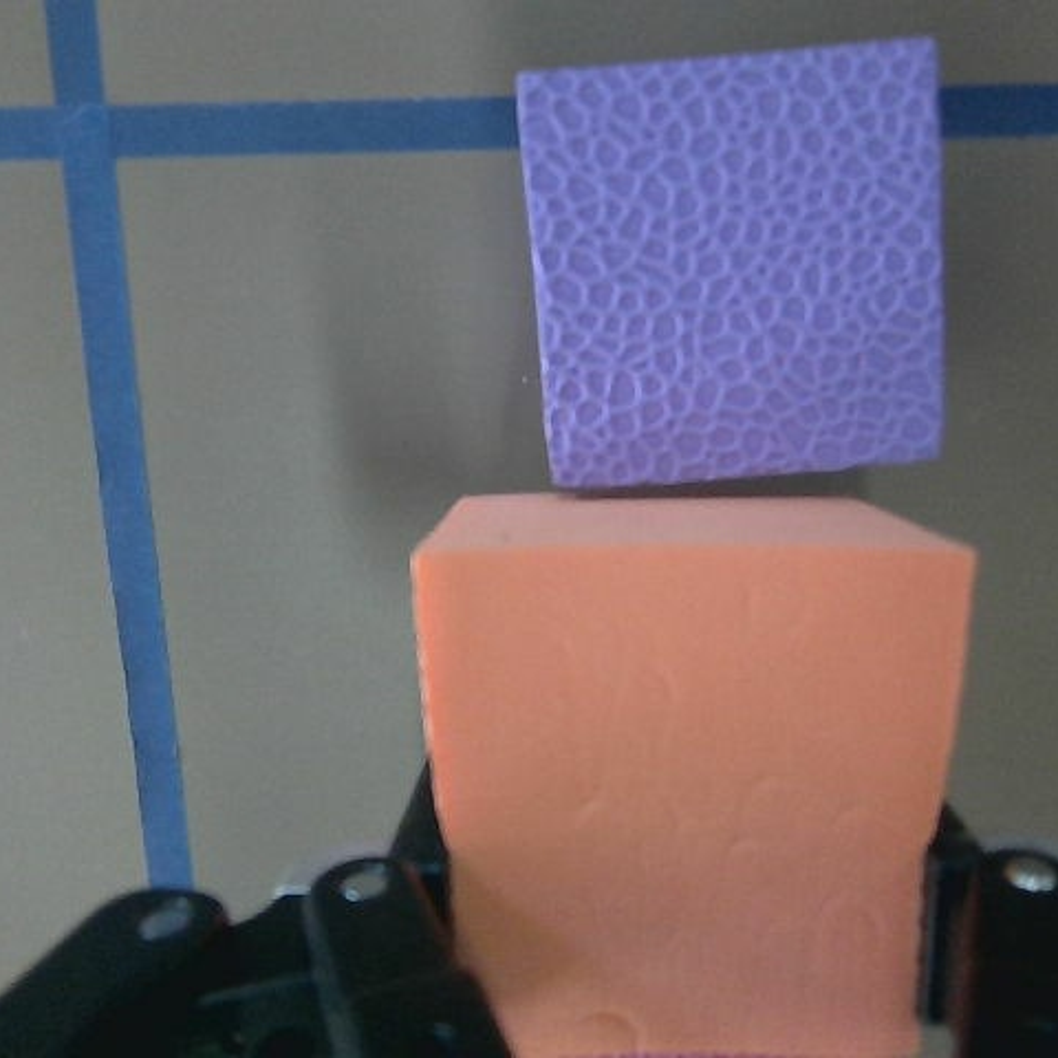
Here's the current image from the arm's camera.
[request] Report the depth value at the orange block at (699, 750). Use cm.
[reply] 11.9
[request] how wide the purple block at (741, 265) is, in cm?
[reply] 5.8
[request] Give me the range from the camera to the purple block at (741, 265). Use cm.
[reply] 14.5
